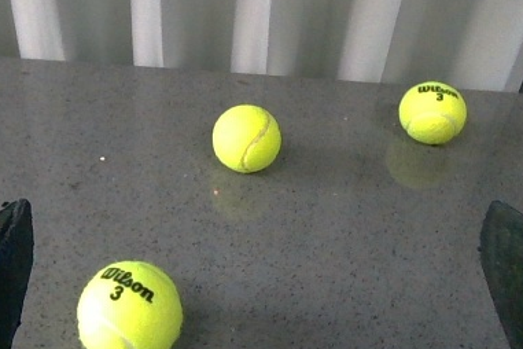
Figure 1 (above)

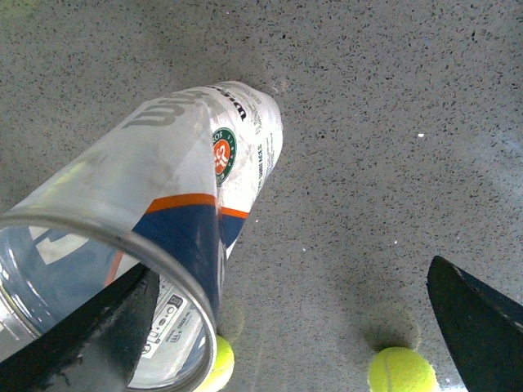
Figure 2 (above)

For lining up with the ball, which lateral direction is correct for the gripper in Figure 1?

left

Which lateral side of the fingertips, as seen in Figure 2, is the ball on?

right

